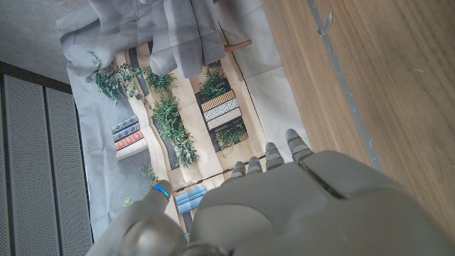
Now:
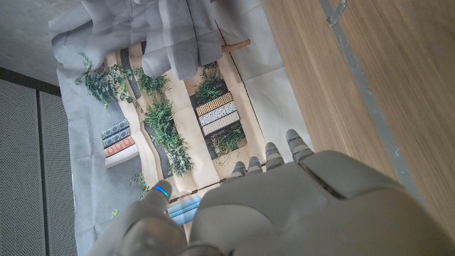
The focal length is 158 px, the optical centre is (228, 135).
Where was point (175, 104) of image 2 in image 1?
[181, 100]
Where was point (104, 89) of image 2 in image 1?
[114, 87]
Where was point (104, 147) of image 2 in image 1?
[114, 141]
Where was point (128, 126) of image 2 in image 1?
[137, 122]
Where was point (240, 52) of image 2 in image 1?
[242, 51]
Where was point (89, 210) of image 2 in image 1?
[104, 199]
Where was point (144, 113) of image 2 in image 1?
[152, 109]
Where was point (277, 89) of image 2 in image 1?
[276, 87]
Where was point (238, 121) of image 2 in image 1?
[240, 117]
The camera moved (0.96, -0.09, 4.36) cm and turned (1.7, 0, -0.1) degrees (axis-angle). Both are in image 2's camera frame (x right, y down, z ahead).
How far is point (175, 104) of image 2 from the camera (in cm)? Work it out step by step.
Match in image 1: (181, 100)
Lens distortion: small
With the camera's turn undone = (181, 100) rotated by (-1.7, 0, 0.1) degrees = (181, 105)
Parallax in x = 181 - 175 = 6 px, too small to triangulate
Depth ≈ 52.1 cm
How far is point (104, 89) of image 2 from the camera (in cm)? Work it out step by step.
Match in image 1: (114, 87)
Lens distortion: small
With the camera's turn undone = (114, 87) rotated by (-1.7, 0, 0.1) degrees = (115, 92)
Parallax in x = 115 - 104 = 11 px
Pixels from centre = 115 - 228 = -113 px
Depth = (focal length * move right - pixels from centre * move ahead) / parallax = (158 * 0.96 - (-113) * 4.36) / 11 = (151.68 - (-492.68)) / 11 = 644.36 / 11 = 58.6 cm
